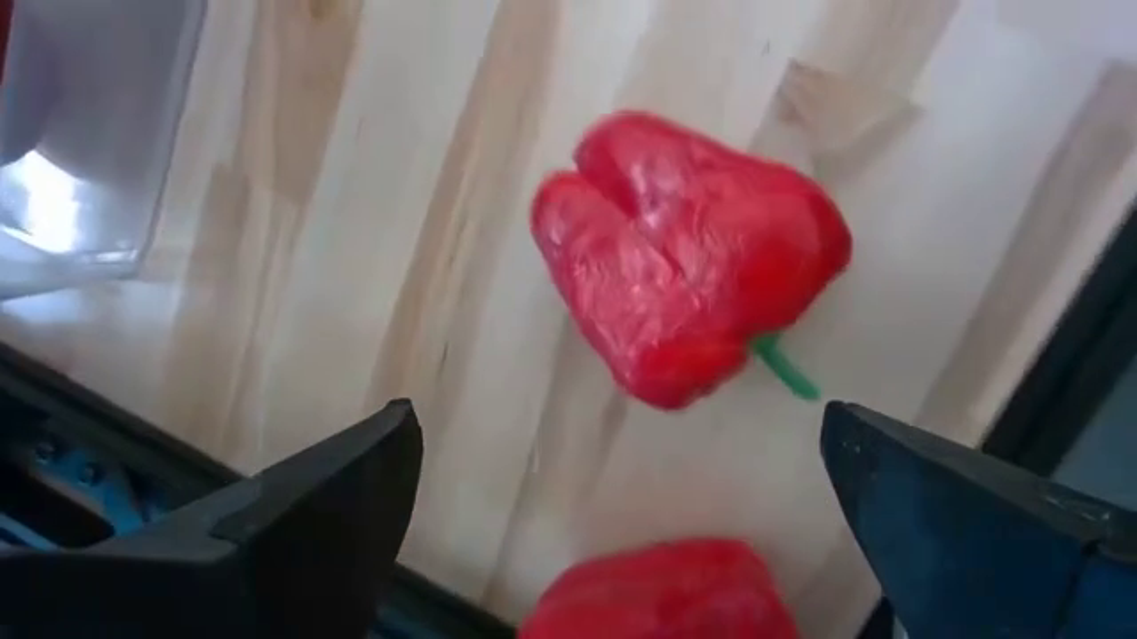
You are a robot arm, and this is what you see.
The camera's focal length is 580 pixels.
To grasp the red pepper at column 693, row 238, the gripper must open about 5.4 cm.
